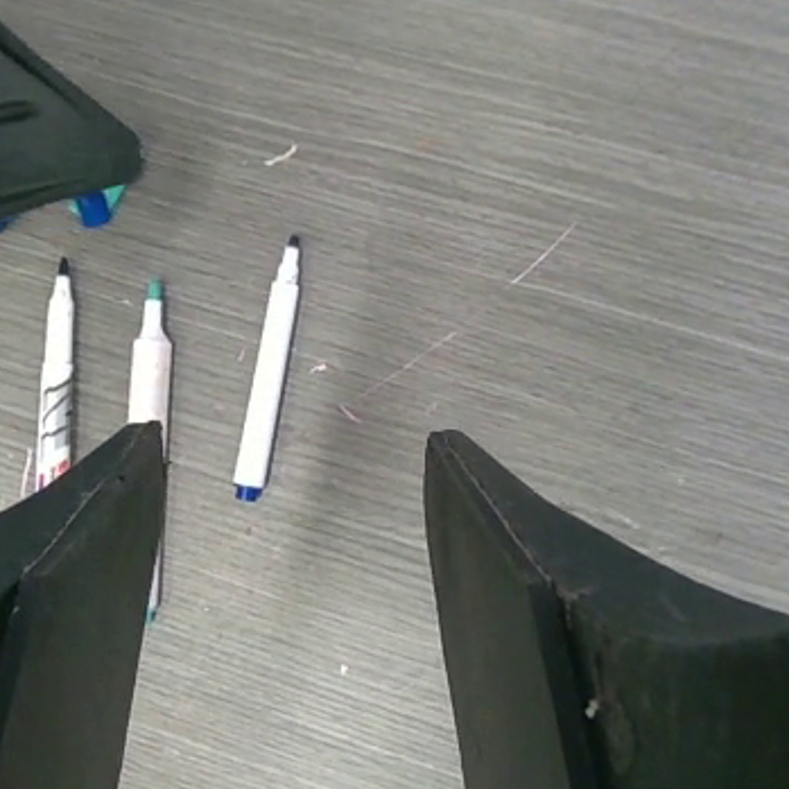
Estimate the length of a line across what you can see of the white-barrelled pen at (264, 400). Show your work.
True size ~ 8.7 cm
Edges: (245, 501), (297, 239)
Size in the image = sqrt((297 - 245)**2 + (501 - 239)**2) = 267 px
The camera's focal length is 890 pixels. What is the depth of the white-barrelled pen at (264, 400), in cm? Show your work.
Distance = focal length * true size / size in the image = 890 * 8.7 / 267 = 29.0 cm
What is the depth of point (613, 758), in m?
0.061
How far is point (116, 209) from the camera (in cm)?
30.4
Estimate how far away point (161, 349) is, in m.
0.292
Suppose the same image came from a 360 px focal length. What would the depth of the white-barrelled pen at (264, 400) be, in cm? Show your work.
Distance = focal length * true size / size in the image = 360 * 8.7 / 267 = 11.7 cm
